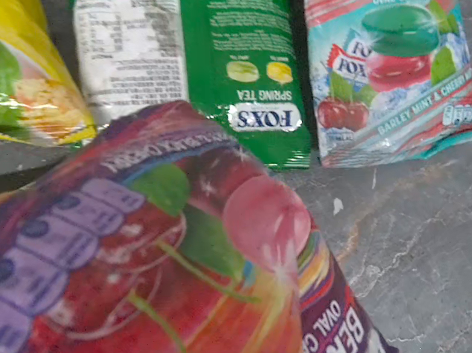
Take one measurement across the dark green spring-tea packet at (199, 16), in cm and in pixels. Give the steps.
Physical size ~ 12.4 cm
Endpoints: (75, 35), (290, 3)
Size in the image = sqrt((290 - 75)**2 + (35 - 3)**2) = 217 px
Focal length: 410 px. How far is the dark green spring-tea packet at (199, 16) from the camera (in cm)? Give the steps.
Distance = focal length * physical size / size in the image = 410 * 12.4 / 217 = 23.4 cm
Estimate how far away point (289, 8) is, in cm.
25.4
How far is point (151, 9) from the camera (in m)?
0.218
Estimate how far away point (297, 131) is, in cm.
25.1
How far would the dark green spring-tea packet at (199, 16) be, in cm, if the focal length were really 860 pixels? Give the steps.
Distance = focal length * physical size / size in the image = 860 * 12.4 / 217 = 49.1 cm
